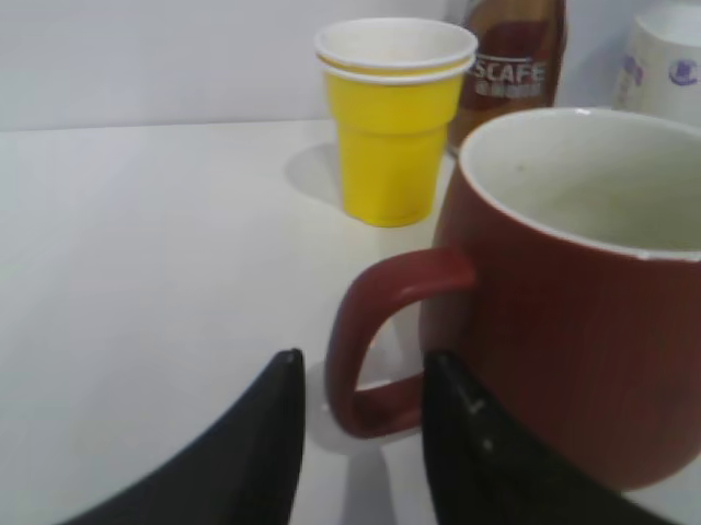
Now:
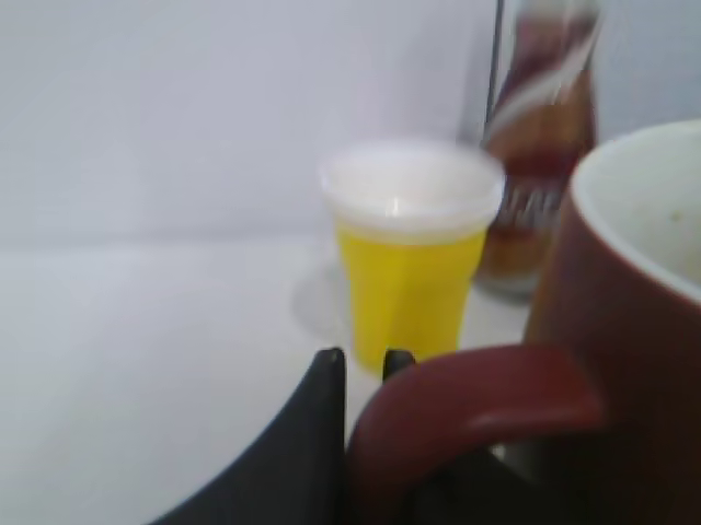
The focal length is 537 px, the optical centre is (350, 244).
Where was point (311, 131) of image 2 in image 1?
[305, 14]
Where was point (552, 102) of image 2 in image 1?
out of view
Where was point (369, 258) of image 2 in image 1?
[358, 103]
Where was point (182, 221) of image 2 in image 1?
[184, 102]
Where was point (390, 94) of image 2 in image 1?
out of view
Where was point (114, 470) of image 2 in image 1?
[141, 281]
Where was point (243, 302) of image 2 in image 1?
[244, 169]
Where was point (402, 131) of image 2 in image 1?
[391, 17]
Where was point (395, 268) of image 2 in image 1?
[380, 112]
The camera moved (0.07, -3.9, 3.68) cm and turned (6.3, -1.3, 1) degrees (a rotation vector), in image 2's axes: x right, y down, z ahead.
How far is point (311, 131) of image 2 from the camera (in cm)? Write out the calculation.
Same point in image 1: (305, 14)
Lens distortion: small
Corrected for the turn = (305, 14) rotated by (-6.3, 1.3, -1) degrees = (315, 82)
Disparity in y = 82 - 131 = -49 px
Pixels from centre = 82 - 244 = -162 px
Depth = (focal length * move down - pixels from centre * move ahead) / disparity = (537 * (-3.9) - (-162) * 3.68) / (-49) = (-2094.3 - (-596.16)) / (-49) = -1498.14 / (-49) = 30.6 cm
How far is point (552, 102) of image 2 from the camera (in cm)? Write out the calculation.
Same point in image 1: out of view, so can't triangulate
Estimated depth ~ 23.7 cm
